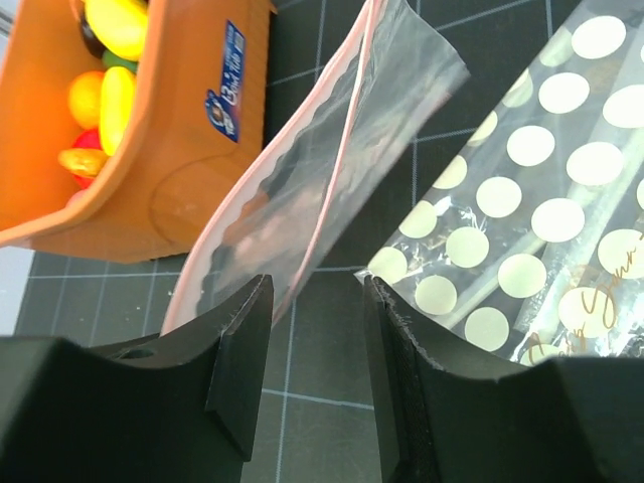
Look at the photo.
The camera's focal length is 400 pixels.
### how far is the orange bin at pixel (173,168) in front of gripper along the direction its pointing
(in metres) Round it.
Roughly 0.14 m.

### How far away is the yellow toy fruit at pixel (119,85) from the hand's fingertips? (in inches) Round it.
Roughly 14 in.

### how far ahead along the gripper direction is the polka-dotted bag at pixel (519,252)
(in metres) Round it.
Roughly 0.08 m.

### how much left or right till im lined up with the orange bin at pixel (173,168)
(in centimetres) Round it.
11 cm to the left.

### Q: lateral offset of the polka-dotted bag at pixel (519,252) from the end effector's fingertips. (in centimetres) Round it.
13 cm to the right.

